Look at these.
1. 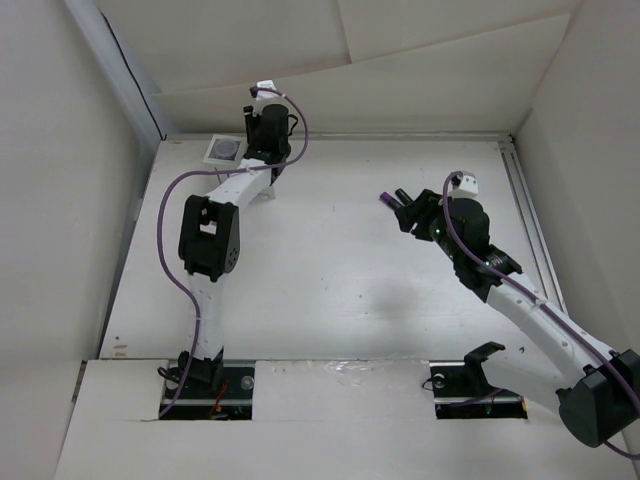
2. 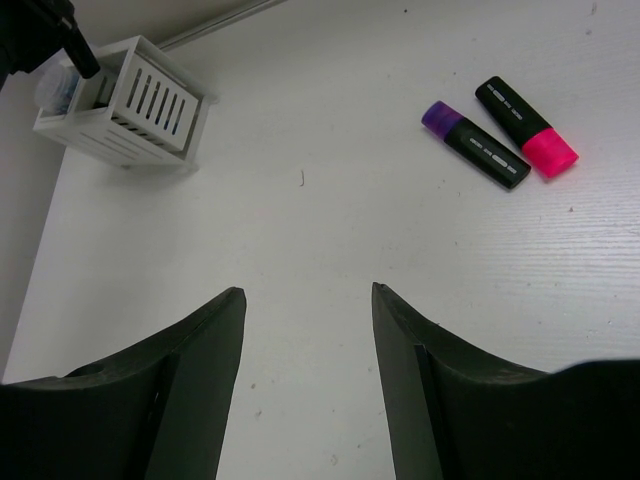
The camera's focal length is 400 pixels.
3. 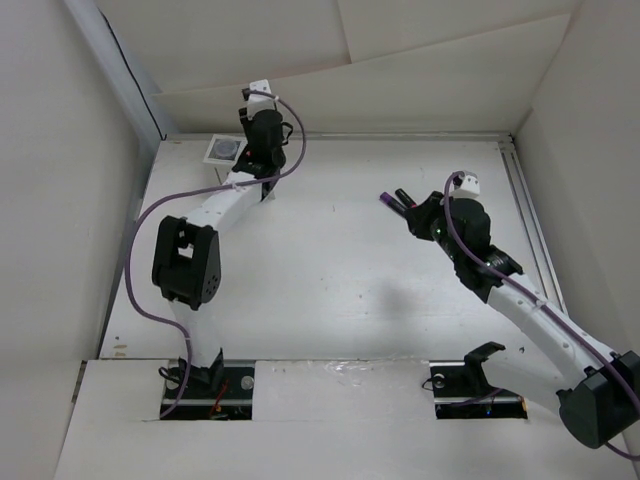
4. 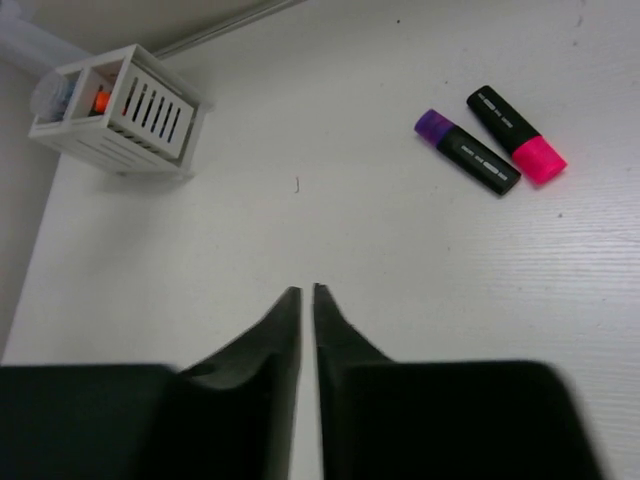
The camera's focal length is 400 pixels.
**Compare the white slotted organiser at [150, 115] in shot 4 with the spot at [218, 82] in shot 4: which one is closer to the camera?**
The white slotted organiser at [150, 115] in shot 4.

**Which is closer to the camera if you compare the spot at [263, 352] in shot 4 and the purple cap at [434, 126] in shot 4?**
The spot at [263, 352] in shot 4.

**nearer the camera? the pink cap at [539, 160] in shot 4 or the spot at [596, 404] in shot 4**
The spot at [596, 404] in shot 4.

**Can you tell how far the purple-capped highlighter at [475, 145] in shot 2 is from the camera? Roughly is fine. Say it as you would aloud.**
Thirty-three centimetres.

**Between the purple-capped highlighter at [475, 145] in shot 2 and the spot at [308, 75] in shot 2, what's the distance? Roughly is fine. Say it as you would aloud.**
Twenty-three centimetres.

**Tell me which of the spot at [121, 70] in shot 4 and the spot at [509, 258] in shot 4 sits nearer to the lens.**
The spot at [509, 258] in shot 4.

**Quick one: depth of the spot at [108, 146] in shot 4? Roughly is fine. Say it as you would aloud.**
Forty-eight centimetres.

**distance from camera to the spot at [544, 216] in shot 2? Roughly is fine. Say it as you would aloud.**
Thirty centimetres.

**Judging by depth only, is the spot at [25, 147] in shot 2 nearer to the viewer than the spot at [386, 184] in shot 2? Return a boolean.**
False

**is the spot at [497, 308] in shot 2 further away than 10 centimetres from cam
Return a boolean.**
True

